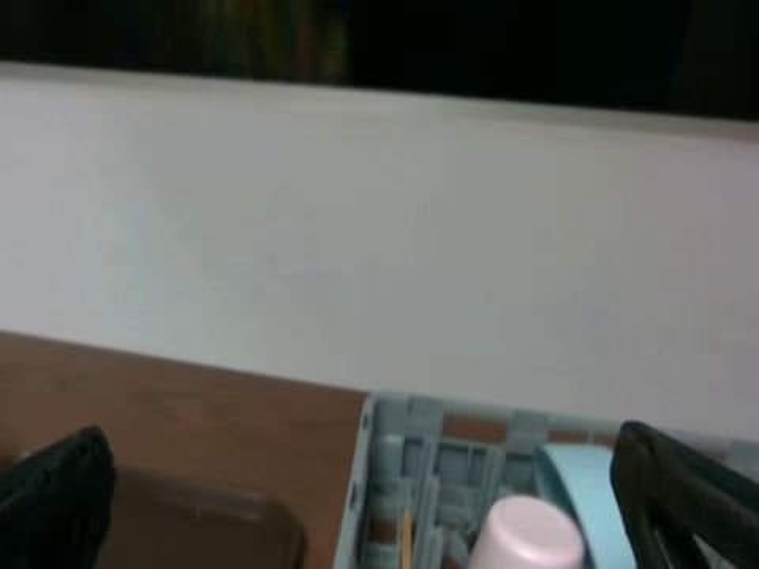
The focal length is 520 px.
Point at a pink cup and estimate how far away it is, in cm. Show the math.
Location: (532, 536)
Opposite edges: (481, 532), (579, 532)
Size in the image = 579 - 481 = 98 px
True size ≈ 5.8 cm
Depth = focal length · true size / size in the image = 520 · 5.8 / 98 = 30.8 cm
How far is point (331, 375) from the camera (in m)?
0.678
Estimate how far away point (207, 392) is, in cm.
64.0
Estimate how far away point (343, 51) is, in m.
0.632
